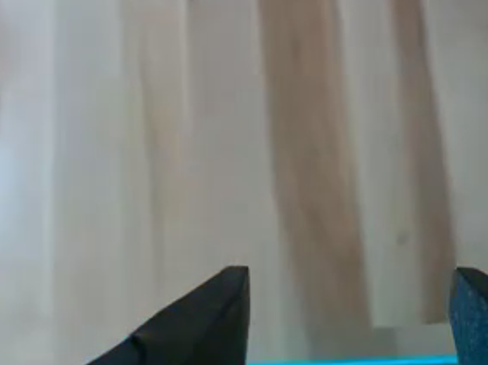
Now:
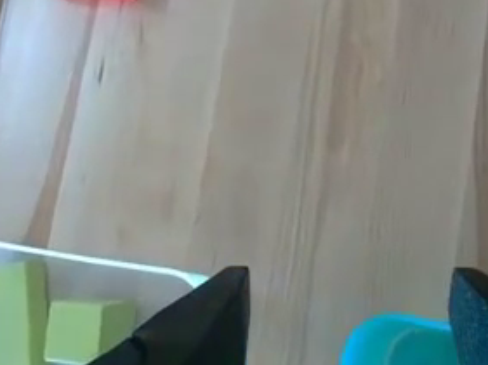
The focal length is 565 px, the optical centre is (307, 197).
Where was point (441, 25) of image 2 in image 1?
[228, 95]
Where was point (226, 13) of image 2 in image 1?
[47, 127]
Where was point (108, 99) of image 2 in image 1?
out of view
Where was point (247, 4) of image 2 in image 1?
[64, 115]
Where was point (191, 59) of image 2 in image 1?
[25, 176]
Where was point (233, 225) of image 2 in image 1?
[87, 318]
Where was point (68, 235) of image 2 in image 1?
out of view
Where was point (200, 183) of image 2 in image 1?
[52, 286]
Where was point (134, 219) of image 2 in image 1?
[0, 335]
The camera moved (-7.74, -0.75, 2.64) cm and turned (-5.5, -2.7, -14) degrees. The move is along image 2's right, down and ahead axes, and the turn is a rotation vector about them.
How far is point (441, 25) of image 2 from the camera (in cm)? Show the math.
In image 1: (228, 95)
Lens distortion: small
Without the rotation = (228, 95) rotated by (5.5, 2.7, 14) degrees = (287, 26)
Disparity in x = 287 - 441 = -154 px
Pixels from centre = 287 - 307 = -20 px
Depth = (focal length * move right - pixels from centre * move ahead) / disparity = (565 * (-7.74) - (-20) * 2.64) / (-154) = (-4373.1 - (-52.8)) / (-154) = -4320.3 / (-154) = 28.1 cm
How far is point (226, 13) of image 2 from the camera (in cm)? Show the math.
In image 1: (47, 127)
Lens distortion: small
Without the rotation = (47, 127) rotated by (5.5, 2.7, 14) degrees = (104, 15)
Disparity in x = 104 - 226 = -122 px
Pixels from centre = 104 - 307 = -203 px
Depth = (focal length * move right - pixels from centre * move ahead) / disparity = (565 * (-7.74) - (-203) * 2.64) / (-122) = (-4373.1 - (-535.92)) / (-122) = -3837.18 / (-122) = 31.5 cm
